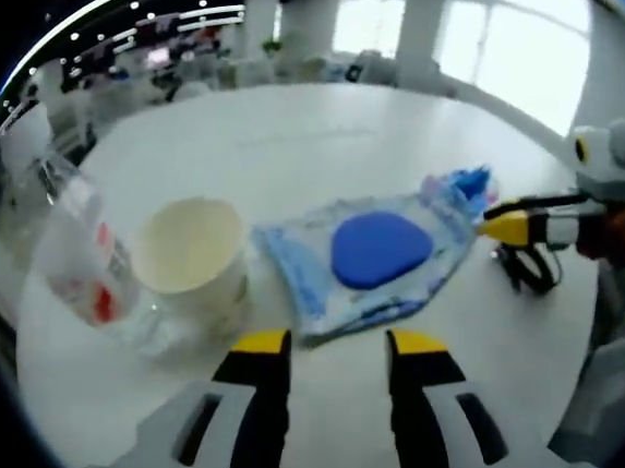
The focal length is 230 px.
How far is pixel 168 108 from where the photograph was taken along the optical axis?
630mm

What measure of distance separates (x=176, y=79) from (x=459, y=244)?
328.3 centimetres

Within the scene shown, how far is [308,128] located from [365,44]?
3459 millimetres

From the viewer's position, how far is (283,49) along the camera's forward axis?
2.453 metres

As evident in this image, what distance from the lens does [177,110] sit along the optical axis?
1.944 ft

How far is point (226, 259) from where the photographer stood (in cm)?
11.2

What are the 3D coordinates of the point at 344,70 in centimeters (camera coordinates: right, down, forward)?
(32.9, -196.0, 225.7)

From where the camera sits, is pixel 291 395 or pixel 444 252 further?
pixel 444 252

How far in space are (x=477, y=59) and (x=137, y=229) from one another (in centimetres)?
276.9

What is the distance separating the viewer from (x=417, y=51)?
191.4cm

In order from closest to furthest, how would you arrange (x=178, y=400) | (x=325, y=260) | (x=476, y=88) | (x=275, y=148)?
1. (x=178, y=400)
2. (x=325, y=260)
3. (x=275, y=148)
4. (x=476, y=88)

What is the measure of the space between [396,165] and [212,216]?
12.39 inches

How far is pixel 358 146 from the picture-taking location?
39.2cm

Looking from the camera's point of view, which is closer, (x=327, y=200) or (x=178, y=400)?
(x=178, y=400)

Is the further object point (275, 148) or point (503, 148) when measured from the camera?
point (503, 148)

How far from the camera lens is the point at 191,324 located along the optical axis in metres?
0.157

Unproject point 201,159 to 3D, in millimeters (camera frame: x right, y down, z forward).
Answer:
(-186, -121, 339)

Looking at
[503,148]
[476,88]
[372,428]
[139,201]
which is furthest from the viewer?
[476,88]

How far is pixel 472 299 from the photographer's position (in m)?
0.181

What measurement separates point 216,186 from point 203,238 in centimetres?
18.9

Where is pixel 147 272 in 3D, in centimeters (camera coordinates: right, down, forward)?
(-8.7, 2.0, 9.8)

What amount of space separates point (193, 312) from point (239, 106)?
2.075 feet

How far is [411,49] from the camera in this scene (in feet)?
6.431
